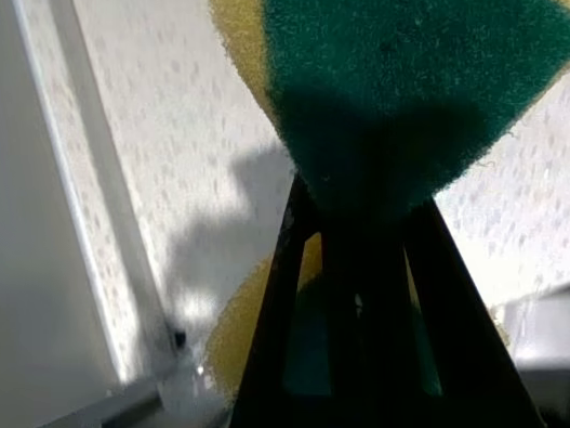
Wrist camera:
**Question:** Work out how far the spot at x=557, y=240 is from the camera's viewpoint.
**Answer:** 13.1 inches

**Question:** How far back from the lens is the spot at x=239, y=200?
**Answer:** 13.7 inches

**Question:** For this image, determine the depth of the spot at x=75, y=117.
**Answer:** 12.4 inches

**Question:** In this picture, how far from the camera is the spot at x=170, y=271?
**Answer:** 13.6 inches

**Question:** Estimate how far from the lens the spot at x=48, y=4 is.
**Answer:** 12.7 inches

**Question:** Along the viewing direction, how far away is the spot at x=111, y=398?
**Answer:** 11.0 inches

**Question:** how far the spot at x=111, y=398 from the spot at x=557, y=240
**Answer:** 8.4 inches

